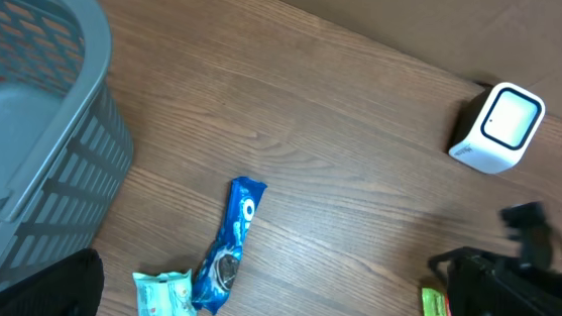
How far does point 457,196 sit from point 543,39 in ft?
0.872

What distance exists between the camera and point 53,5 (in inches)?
9.80

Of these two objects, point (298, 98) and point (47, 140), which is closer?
point (47, 140)

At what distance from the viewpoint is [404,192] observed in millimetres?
535

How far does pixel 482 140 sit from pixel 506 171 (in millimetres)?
115

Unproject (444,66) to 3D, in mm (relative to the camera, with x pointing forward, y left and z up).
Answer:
(613, -304, 171)

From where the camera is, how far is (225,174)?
495 mm

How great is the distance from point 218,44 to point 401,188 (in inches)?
15.20

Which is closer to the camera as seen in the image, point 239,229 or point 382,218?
point 239,229

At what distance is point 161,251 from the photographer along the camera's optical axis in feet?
1.484

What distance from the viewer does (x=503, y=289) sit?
0.072 meters

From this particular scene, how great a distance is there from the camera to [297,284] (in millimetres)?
470

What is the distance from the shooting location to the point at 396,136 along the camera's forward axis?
559mm

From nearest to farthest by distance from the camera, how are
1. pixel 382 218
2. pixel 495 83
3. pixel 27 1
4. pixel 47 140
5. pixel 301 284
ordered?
pixel 47 140 → pixel 27 1 → pixel 301 284 → pixel 382 218 → pixel 495 83

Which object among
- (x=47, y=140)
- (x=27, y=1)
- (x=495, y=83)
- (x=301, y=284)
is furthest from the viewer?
(x=495, y=83)

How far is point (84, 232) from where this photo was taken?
1.221 ft

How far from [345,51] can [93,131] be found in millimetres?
447

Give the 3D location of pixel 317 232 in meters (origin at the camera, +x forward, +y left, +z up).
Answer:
(0.494, -0.054, -0.112)

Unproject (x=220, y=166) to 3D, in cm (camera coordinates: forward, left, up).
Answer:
(49.7, 9.2, -1.2)

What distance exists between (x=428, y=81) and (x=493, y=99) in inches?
4.65

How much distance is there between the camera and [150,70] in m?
0.521

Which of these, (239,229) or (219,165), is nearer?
(239,229)

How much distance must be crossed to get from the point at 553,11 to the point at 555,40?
0.058m
